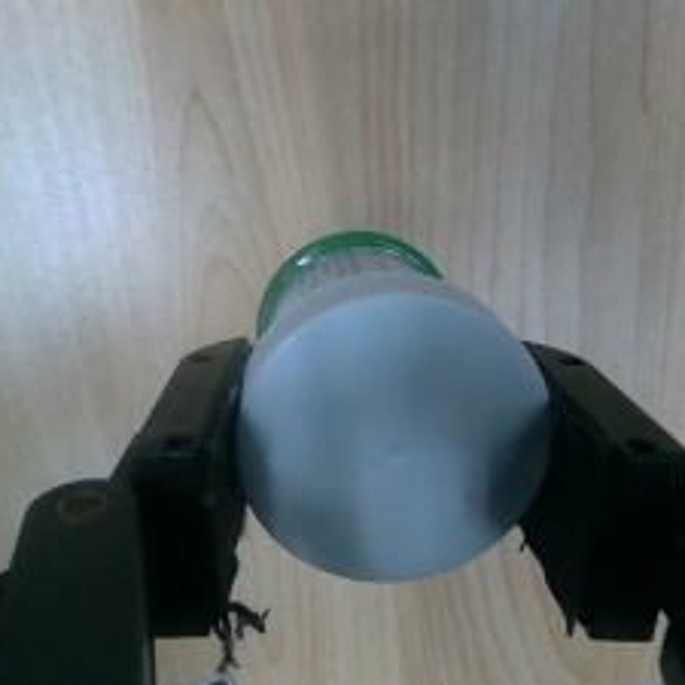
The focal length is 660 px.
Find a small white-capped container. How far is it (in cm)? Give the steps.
Location: (394, 442)
Opposite edges: (244, 379), (550, 446)
Apparent size = sqrt((550 - 244)**2 + (446 - 379)**2) = 313 px
Real size ~ 4.0 cm
Depth = focal length * real size / apparent size = 660 * 4.0 / 313 = 8.4 cm
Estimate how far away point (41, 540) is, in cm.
6.4
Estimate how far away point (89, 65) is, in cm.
17.7
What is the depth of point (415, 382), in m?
0.08
